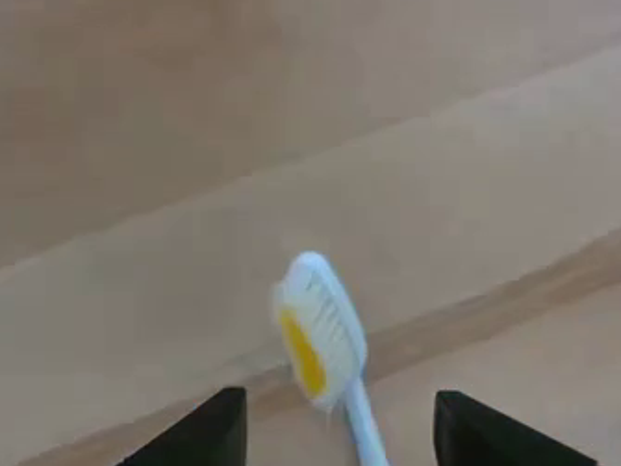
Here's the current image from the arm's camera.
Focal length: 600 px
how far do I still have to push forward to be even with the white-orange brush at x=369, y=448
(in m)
Roughly 0.034 m.
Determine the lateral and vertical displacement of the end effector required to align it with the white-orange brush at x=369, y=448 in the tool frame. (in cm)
Move the gripper 1.1 cm to the right and 2.9 cm down.
